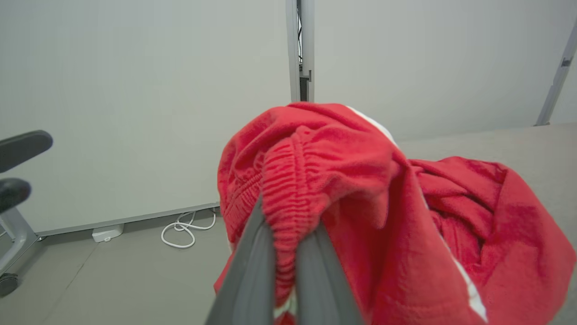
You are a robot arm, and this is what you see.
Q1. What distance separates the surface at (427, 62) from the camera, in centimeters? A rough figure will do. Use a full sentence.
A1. The surface at (427, 62) is at a depth of 73 centimeters.

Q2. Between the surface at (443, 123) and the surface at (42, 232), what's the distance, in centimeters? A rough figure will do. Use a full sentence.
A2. The segment joining the surface at (443, 123) and the surface at (42, 232) has a length of 152 centimeters.

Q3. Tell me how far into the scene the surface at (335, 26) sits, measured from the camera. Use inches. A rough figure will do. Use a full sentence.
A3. From the viewpoint of this photo, the surface at (335, 26) is 25 inches away.

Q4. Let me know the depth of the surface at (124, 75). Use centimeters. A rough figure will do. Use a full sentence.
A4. From the viewpoint of this photo, the surface at (124, 75) is 58 centimeters away.

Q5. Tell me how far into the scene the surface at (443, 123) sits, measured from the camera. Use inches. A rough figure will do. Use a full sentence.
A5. The distance from the camera to the surface at (443, 123) is 34 inches.

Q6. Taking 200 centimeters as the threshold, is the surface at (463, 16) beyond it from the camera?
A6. no

